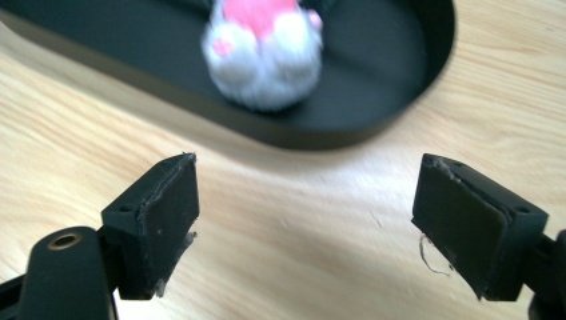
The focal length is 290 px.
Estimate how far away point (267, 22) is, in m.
0.120
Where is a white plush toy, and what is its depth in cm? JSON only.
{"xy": [262, 40], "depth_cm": 12.1}
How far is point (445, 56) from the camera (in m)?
0.149
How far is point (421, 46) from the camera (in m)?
0.181
